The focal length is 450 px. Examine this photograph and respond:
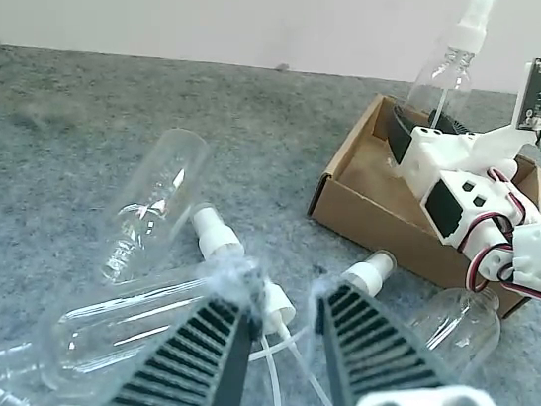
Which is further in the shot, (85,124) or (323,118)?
(323,118)

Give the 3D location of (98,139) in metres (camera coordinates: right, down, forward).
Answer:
(-0.126, -0.046, 0.334)

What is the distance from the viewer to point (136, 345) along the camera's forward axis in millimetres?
221

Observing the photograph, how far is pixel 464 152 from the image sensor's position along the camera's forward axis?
28.7cm

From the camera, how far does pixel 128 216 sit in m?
0.284

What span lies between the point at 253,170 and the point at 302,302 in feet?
0.408

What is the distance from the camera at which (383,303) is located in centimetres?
27.9

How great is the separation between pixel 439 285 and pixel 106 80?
1.040 feet

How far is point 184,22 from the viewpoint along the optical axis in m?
0.433

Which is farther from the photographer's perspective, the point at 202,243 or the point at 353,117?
the point at 353,117

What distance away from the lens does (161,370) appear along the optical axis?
0.094 m

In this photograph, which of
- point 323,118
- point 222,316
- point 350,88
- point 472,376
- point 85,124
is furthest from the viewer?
point 350,88

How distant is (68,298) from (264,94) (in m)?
0.282

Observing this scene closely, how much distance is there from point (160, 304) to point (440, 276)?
182 millimetres

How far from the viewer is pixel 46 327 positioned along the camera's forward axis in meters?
0.218

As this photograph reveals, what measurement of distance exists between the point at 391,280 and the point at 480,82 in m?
0.419

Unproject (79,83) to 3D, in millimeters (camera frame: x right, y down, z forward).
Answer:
(-158, -99, 382)

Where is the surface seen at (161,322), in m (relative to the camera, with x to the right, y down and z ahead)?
(-0.056, 0.062, 0.233)

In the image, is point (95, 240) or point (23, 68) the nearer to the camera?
point (95, 240)

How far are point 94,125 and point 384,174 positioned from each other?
9.37 inches

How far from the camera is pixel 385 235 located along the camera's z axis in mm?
300

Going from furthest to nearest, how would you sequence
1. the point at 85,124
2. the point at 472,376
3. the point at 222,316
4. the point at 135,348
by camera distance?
the point at 85,124
the point at 472,376
the point at 135,348
the point at 222,316

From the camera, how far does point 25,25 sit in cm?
39.5
